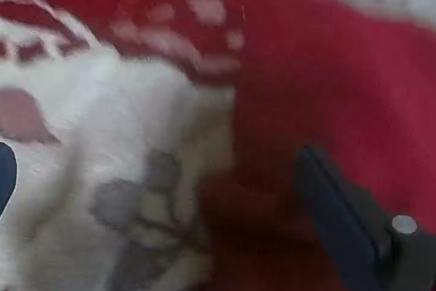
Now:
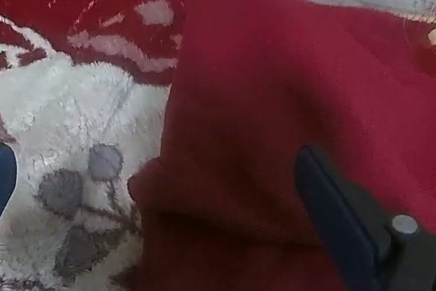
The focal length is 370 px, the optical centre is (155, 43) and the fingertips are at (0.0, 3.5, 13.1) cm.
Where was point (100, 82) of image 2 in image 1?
[153, 81]
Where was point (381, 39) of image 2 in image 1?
[423, 53]
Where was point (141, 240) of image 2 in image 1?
[206, 258]
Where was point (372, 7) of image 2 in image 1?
[416, 20]
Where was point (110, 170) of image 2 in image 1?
[167, 180]
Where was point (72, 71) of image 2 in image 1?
[120, 67]
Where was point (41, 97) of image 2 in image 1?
[87, 93]
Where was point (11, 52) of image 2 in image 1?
[49, 40]
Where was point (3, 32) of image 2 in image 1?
[40, 18]
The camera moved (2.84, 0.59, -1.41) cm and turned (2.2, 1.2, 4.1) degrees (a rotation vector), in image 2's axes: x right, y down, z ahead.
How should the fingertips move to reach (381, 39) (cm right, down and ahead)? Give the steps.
Same point in image 1: (423, 53)
Lens distortion: too large to triangulate
Depth by eye ≈ 23.0 cm
Right of the camera ≈ 16.2 cm
Down from the camera ≈ -0.3 cm
From the fingertips = (right, down, depth) − fingertips = (16.2, -0.3, 23.0) − (0.0, 3.5, 13.1) = (16.2, -3.8, 9.9) cm
Between the fingers? no
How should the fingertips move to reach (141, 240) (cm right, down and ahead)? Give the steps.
Same point in image 1: (206, 258)
Lens distortion: too large to triangulate
Depth by eye ≈ 14.1 cm
Right of the camera ≈ -0.6 cm
Down from the camera ≈ 8.3 cm
From the fingertips = (right, down, depth) − fingertips = (-0.6, 8.3, 14.1) − (0.0, 3.5, 13.1) = (-0.6, 4.8, 1.0) cm
Between the fingers? no
